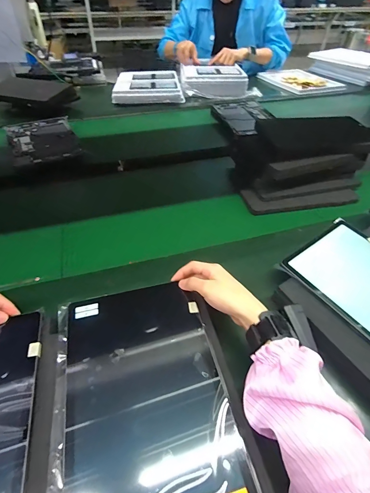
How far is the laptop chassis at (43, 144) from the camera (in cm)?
77.1
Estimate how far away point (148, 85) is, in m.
1.10
